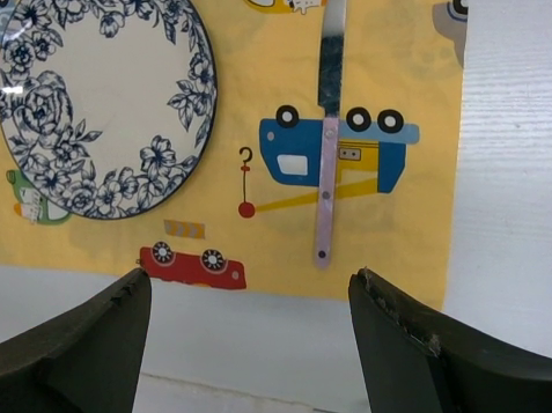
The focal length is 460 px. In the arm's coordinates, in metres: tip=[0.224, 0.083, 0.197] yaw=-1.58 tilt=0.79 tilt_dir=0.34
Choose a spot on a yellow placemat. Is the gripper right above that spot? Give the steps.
Yellow placemat: pixel (245, 215)
Where the gripper would land: (341, 209)
Gap right in the image ≈ -0.076 m
Gap up in the image ≈ -0.007 m
Image right, in the arm's axes = (cos(yaw), sin(yaw)) = (cos(-1.58), sin(-1.58)) = (-0.009, -1.000)
Image up, in the arm's axes = (-sin(yaw), cos(yaw)) = (1.000, -0.009)
Move = gap right * image right + gap up * image up = -0.076 * (-0.009, -1.000) + (-0.007) * (1.000, -0.009) = (-0.006, 0.076) m
New position = tip + move = (0.224, 0.083) + (-0.006, 0.076) = (0.218, 0.159) m
Length of the move = sqrt((-0.006)^2 + 0.076^2) = 0.076 m
Lined up (within 0.02 m)? 0.076 >= 0.02, so no
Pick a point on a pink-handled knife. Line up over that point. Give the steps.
Pink-handled knife: pixel (333, 24)
Where the gripper would land: (341, 209)
Gap right in the image ≈ -0.006 m
Gap up in the image ≈ 0.135 m
Image right, in the arm's axes = (cos(yaw), sin(yaw)) = (cos(-1.58), sin(-1.58)) = (-0.009, -1.000)
Image up, in the arm's axes = (-sin(yaw), cos(yaw)) = (1.000, -0.009)
Move = gap right * image right + gap up * image up = -0.006 * (-0.009, -1.000) + 0.135 * (1.000, -0.009) = (0.135, 0.005) m
New position = tip + move = (0.224, 0.083) + (0.135, 0.005) = (0.359, 0.088) m
Length of the move = sqrt(0.135^2 + 0.005^2) = 0.135 m
Lined up to begin with (within 0.02 m)? 0.135 >= 0.02, so no
